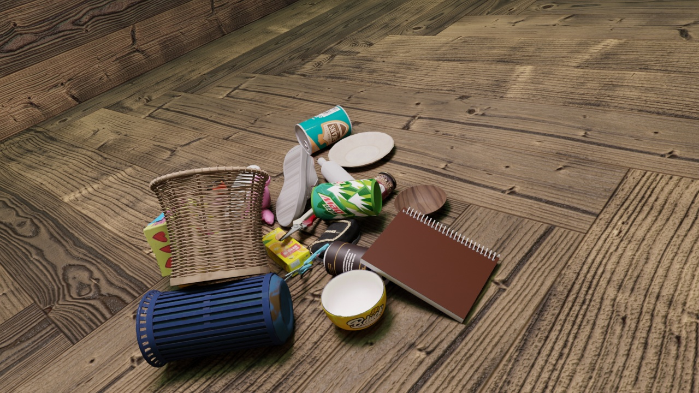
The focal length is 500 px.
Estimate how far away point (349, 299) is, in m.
0.870
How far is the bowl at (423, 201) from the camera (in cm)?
113.8
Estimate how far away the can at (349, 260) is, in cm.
99.2
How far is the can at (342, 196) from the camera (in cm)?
112.1
